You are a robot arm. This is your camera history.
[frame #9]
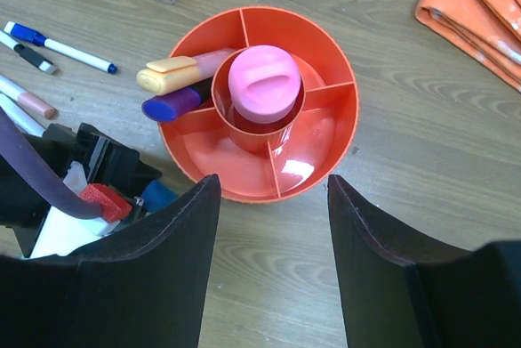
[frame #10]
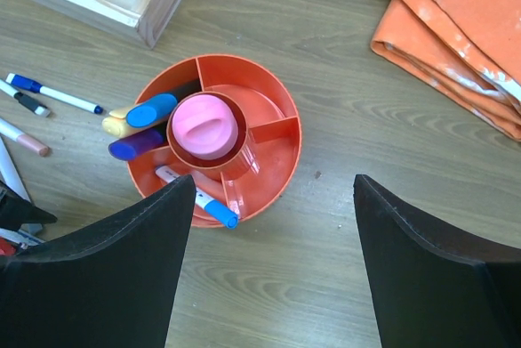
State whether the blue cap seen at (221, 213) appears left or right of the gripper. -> Left
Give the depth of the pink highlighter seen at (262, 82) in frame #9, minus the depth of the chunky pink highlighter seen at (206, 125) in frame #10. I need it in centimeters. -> -3.9 centimetres
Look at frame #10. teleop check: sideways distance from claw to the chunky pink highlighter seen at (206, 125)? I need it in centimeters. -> Left: 4.7 centimetres
